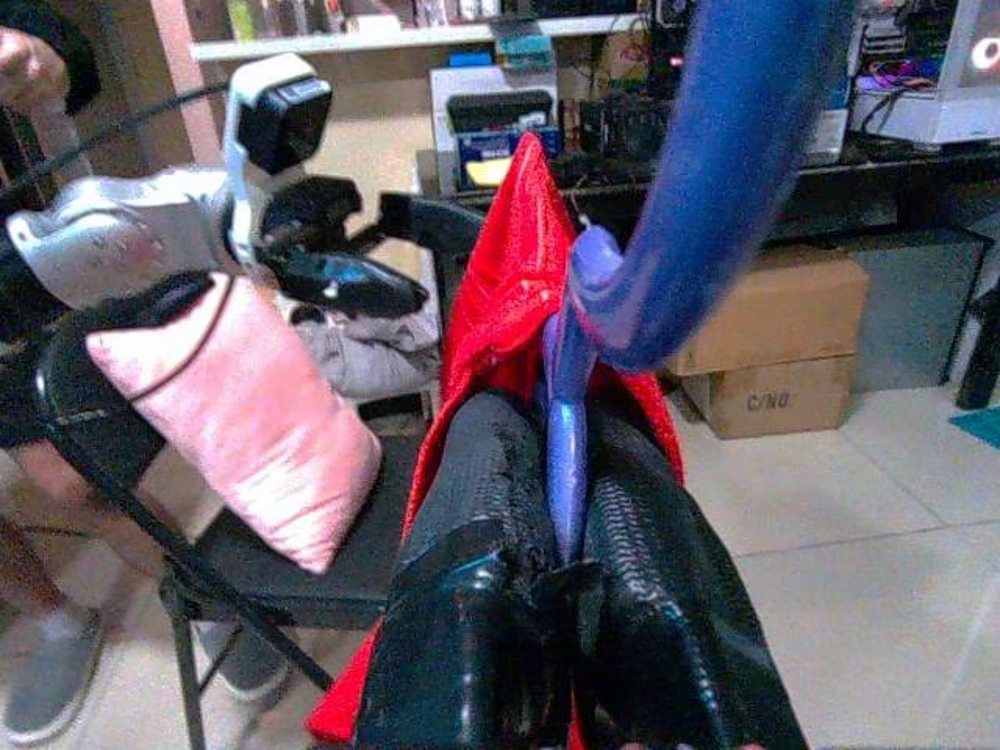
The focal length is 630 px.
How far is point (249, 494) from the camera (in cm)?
78.6
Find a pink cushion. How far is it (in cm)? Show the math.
Position in the image: (252, 413)
Opposite edges: (172, 323), (354, 516)
Size in the image = √((354 - 172)² + (516 - 323)²) = 265 px
Actual size ≈ 33.0 cm
Depth = focal length · actual size / size in the image = 630 · 33.0 / 265 = 78.5 cm
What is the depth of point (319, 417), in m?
0.838
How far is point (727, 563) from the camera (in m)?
0.064
